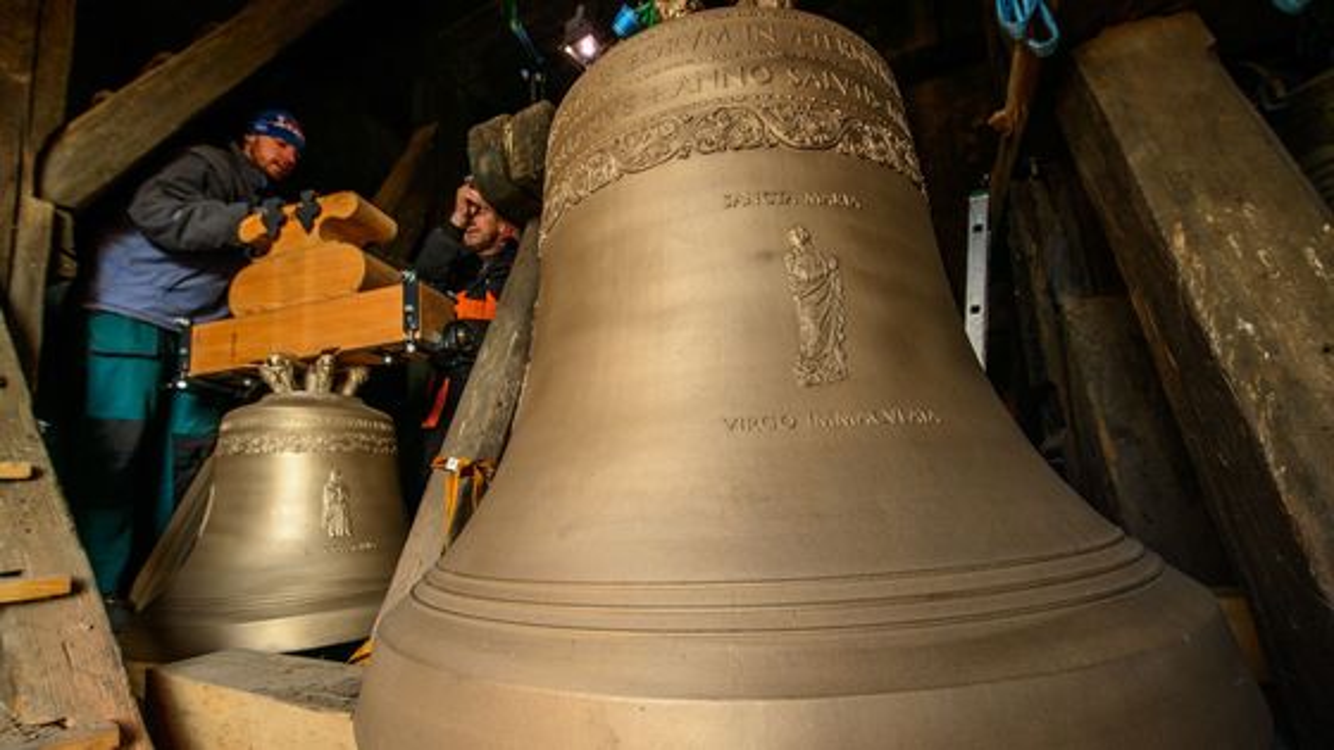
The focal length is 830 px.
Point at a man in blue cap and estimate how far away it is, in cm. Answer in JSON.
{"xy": [146, 334], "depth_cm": 251.9}
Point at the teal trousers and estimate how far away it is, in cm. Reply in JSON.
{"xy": [132, 444], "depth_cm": 250.9}
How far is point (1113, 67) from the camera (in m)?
1.573
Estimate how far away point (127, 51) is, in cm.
304.1
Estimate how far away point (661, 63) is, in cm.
116.8
